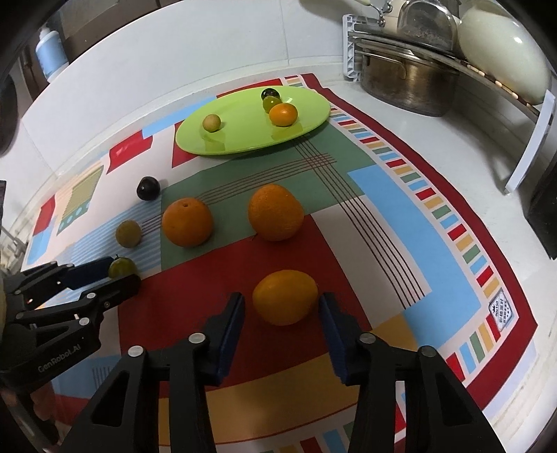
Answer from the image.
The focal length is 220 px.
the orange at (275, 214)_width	0.040 metres.
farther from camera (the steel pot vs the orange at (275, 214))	The steel pot.
